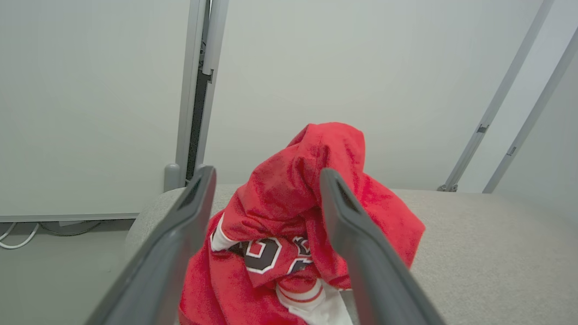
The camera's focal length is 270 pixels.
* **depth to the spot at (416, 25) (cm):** 75.1
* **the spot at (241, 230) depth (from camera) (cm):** 24.2
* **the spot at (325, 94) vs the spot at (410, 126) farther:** spot at (410, 126)
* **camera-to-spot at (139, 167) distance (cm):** 65.9
